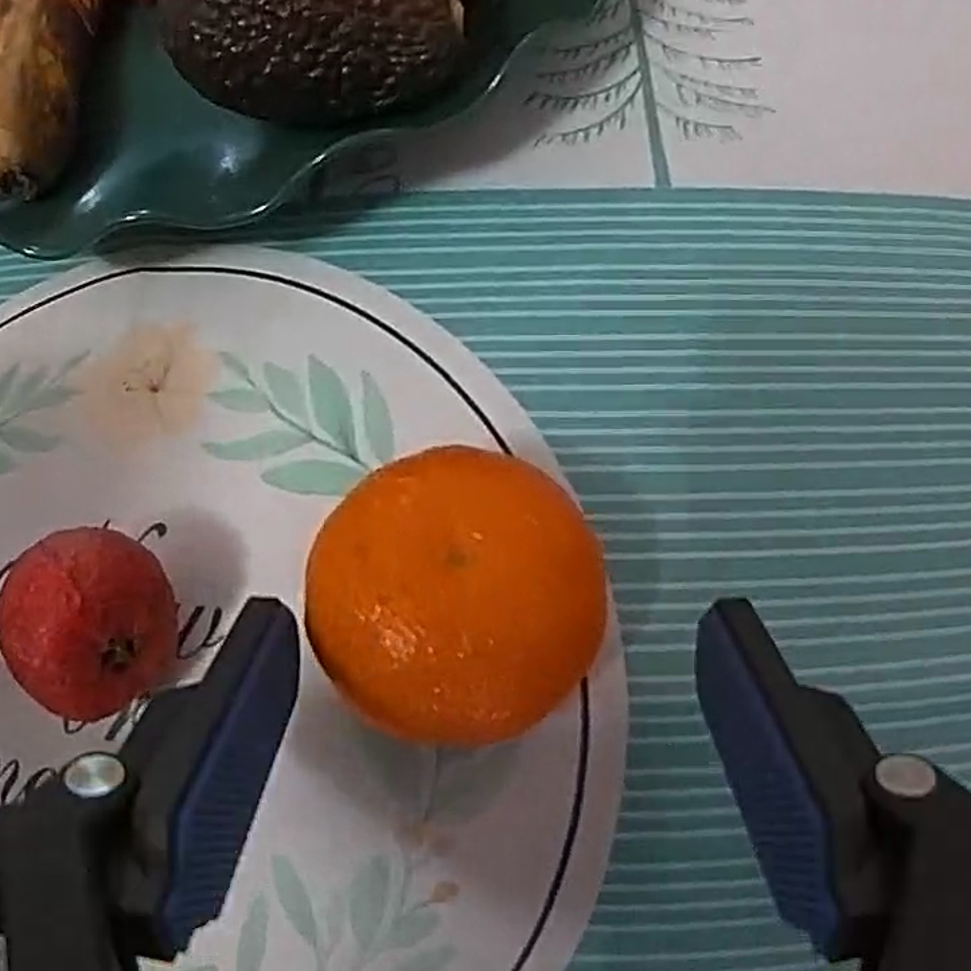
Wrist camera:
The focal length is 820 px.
### Does the width of the big orange @ [457, 597] exceed 2 cm? Write 1 for yes and 0 for no.
1

### Horizontal position check: is the red lychee-looking fruit @ [88, 624] right or left of the big orange @ [457, 597] in the image?
left

### The red lychee-looking fruit @ [88, 624] stays put; if you carried the avocado there, would you move it right or left across the image?
left

